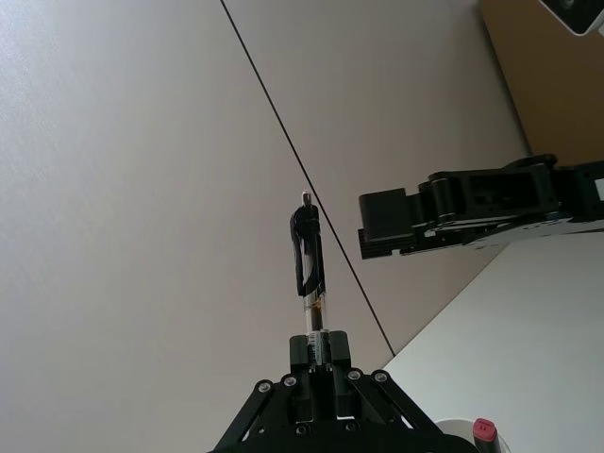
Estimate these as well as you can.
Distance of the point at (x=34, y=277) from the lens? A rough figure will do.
40 cm
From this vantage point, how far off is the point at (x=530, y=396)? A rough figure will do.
44 cm
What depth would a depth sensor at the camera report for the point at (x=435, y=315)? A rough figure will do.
69 cm
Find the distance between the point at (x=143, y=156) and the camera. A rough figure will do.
46 cm
